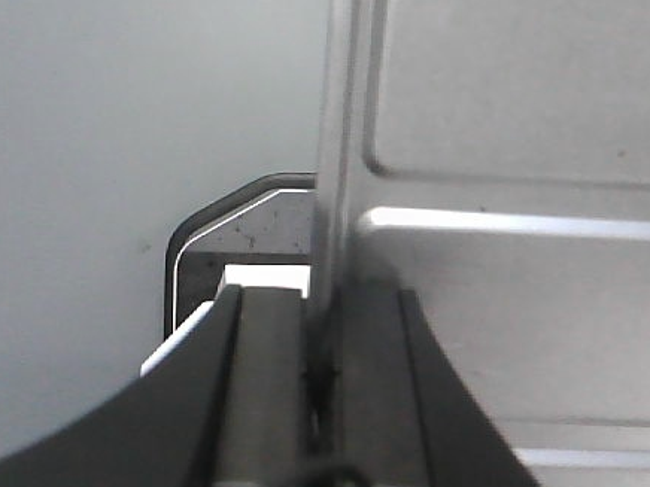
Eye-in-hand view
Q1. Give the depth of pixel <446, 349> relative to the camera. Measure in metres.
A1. approx. 0.144 metres

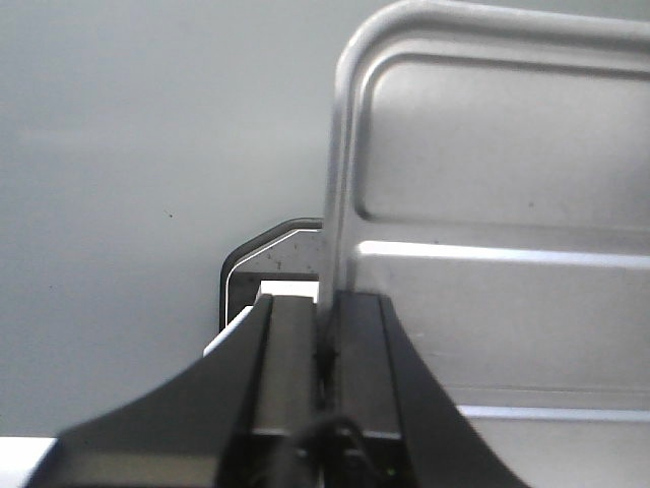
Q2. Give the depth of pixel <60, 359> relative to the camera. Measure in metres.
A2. approx. 1.013 metres

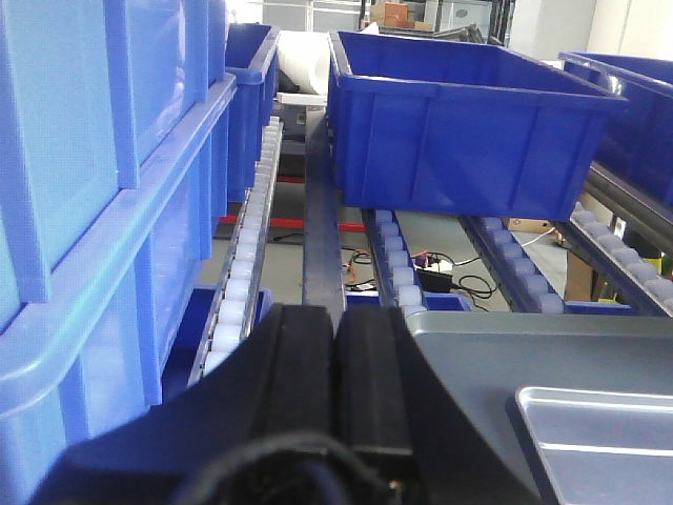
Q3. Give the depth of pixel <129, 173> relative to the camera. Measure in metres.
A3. approx. 0.264 metres

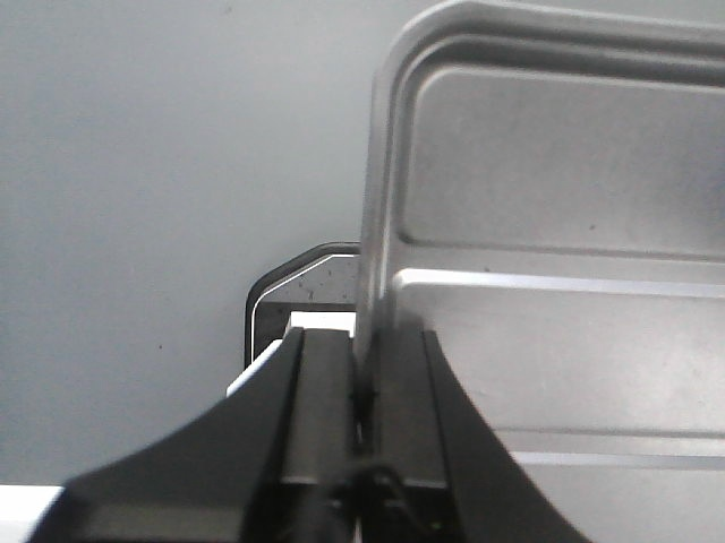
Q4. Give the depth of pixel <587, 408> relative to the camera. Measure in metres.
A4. approx. 0.153 metres

